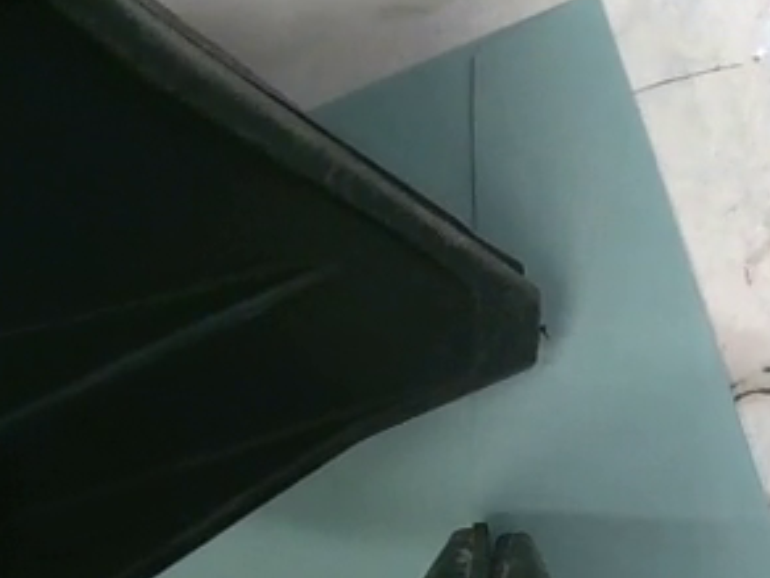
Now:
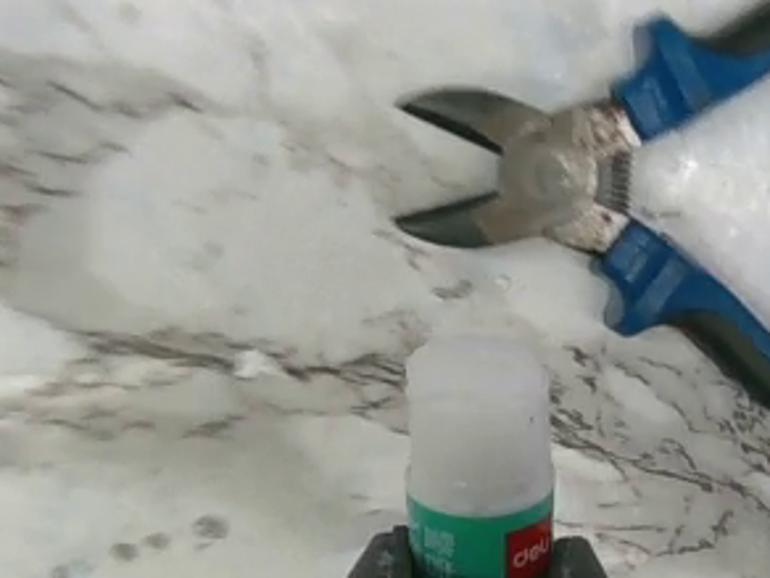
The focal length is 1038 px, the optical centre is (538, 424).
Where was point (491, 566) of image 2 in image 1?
moved
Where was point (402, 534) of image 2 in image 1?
on the gripper
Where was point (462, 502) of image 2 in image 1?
moved
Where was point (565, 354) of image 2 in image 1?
out of view
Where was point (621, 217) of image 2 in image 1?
out of view
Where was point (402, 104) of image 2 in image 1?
out of view
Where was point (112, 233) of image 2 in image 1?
out of view
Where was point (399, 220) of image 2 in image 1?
out of view
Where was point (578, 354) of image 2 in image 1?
out of view
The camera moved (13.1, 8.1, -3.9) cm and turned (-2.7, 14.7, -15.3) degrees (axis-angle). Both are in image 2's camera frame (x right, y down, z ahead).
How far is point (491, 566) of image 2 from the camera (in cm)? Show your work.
Match in image 1: it moved, so can't triangulate
Depth ≈ 13.1 cm
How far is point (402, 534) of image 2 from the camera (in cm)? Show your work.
Match in image 1: it moves with the camera, so can't triangulate
Depth ≈ 14.4 cm
